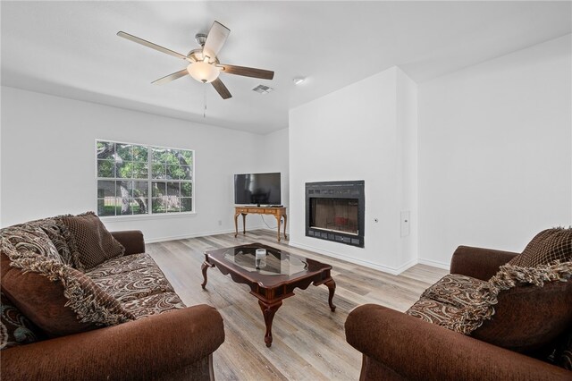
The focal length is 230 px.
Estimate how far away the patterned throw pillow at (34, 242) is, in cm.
104.4
